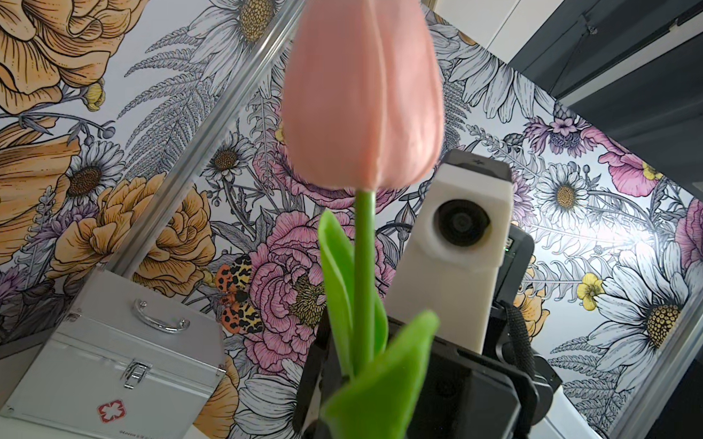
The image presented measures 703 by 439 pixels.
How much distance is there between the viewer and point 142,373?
0.589 metres

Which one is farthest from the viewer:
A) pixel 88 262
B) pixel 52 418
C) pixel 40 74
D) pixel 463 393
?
pixel 88 262

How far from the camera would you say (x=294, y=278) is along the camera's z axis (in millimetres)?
778

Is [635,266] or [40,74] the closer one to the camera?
[40,74]

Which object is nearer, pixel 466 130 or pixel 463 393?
pixel 463 393

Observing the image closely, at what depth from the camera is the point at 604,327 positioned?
2.521 feet

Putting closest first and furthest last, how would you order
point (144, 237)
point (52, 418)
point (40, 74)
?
point (40, 74) → point (52, 418) → point (144, 237)

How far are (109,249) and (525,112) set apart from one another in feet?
3.001

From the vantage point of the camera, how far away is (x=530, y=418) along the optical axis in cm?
16.5

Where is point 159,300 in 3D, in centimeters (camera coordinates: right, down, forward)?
(-35.6, 13.9, 69.3)

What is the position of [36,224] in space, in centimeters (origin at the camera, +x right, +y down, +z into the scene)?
(-46.0, 0.6, 54.3)

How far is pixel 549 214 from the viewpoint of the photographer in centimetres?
76.5

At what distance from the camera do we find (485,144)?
768mm

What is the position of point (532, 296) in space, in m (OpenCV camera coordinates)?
(0.389, 0.154, 0.772)

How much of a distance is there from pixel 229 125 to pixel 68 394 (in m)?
0.509

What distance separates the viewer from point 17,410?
1.775 ft

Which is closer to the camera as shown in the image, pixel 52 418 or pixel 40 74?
pixel 40 74

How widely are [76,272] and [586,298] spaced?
40.41 inches

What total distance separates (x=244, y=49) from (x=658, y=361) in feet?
3.506

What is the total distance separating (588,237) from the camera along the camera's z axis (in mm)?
761

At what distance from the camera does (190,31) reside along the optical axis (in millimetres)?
570

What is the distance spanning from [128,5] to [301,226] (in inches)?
17.93

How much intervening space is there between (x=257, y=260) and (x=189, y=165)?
23.8 cm
